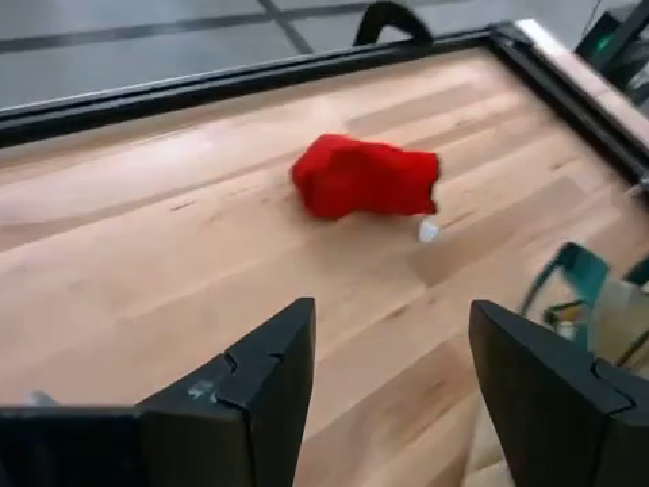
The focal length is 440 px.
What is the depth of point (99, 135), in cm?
38.0
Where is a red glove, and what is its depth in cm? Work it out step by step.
Position in the image: (365, 177)
Endpoints: (291, 170), (433, 197)
Size in the image = sqrt((433 - 291)^2 + (197 - 170)^2) = 145 px
Actual size: about 13.1 cm
Distance from the camera = focal length * actual size / size in the image = 440 * 13.1 / 145 = 39.8 cm
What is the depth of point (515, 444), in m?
0.081
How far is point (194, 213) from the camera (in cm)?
36.7
